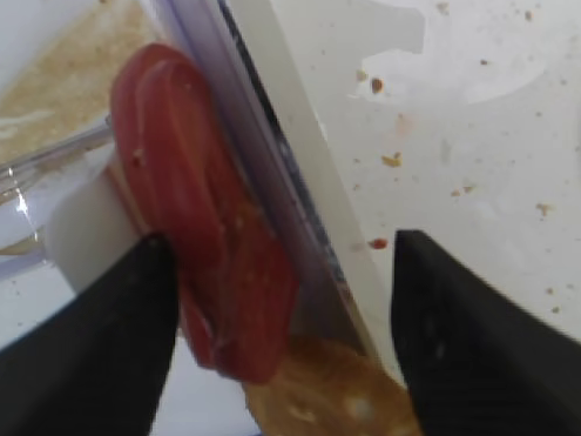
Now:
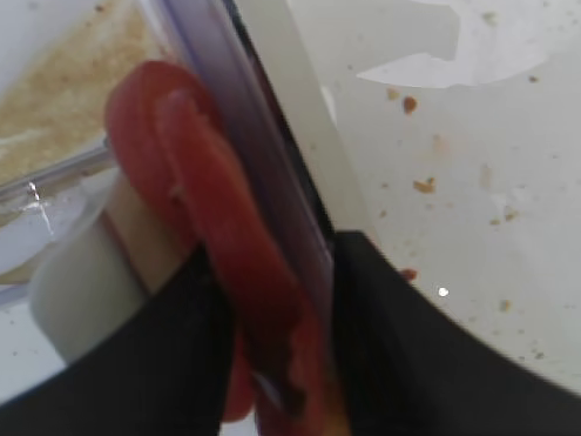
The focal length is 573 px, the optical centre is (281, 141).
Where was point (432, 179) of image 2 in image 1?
[398, 154]
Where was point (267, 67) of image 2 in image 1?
[249, 52]
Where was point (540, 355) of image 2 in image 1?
hidden
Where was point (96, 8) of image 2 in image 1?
[100, 0]
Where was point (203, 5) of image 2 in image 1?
out of view
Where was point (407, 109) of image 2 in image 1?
[375, 90]
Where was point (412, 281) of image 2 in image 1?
[382, 250]
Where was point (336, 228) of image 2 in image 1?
[314, 200]
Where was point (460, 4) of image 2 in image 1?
out of view
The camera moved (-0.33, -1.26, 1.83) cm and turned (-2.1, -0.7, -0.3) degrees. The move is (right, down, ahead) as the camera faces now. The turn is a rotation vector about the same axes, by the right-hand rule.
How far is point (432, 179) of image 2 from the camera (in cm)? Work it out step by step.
Same point in image 1: (398, 154)
Lens distortion: small
With the camera's turn undone = (398, 154) rotated by (2.1, 0.7, 0.3) degrees = (405, 134)
Shift in y = 134 - 179 = -45 px
Pixels from centre = 134 - 141 = -7 px
Depth = (focal length * move down - pixels from centre * move ahead) / shift = (573 * (-1.26) - (-7) * 1.83) / (-45) = (-721.98 - (-12.81)) / (-45) = -709.17 / (-45) = 15.8 cm
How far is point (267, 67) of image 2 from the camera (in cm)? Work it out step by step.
Same point in image 1: (249, 52)
Lens distortion: small
With the camera's turn undone = (249, 52) rotated by (2.1, 0.7, 0.3) degrees = (256, 30)
Shift in y = 30 - 67 = -37 px
Pixels from centre = 30 - 141 = -111 px
Depth = (focal length * move down - pixels from centre * move ahead) / shift = (573 * (-1.26) - (-111) * 1.83) / (-37) = (-721.98 - (-203.13)) / (-37) = -518.85 / (-37) = 14.0 cm
